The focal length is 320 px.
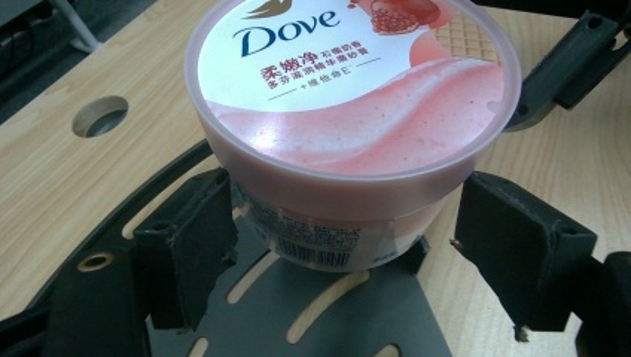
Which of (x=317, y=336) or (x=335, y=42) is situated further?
(x=317, y=336)

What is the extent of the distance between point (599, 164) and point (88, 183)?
1.147 ft

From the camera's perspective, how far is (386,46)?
0.273ft

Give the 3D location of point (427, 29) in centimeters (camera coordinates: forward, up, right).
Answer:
(8.7, 4.1, 3.0)

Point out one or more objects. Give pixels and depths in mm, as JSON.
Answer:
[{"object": "dark grey slotted plate", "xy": [357, 319], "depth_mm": 167}]

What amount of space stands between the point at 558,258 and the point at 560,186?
170 mm

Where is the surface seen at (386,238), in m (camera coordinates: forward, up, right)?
(0.089, -0.016, 0.019)

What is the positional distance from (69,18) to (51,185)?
57.94 inches

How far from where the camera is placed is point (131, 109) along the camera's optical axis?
279mm

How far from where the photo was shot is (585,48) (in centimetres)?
8.6

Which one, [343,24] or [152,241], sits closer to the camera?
[152,241]

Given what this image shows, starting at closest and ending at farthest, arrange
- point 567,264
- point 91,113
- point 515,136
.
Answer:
point 567,264 → point 515,136 → point 91,113

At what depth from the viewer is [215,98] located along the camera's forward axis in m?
0.076

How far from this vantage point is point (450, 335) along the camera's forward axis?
0.523 feet

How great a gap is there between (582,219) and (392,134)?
181mm

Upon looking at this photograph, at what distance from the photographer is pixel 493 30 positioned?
0.087 meters

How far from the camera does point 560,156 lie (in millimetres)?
207

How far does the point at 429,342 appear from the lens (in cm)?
15.7
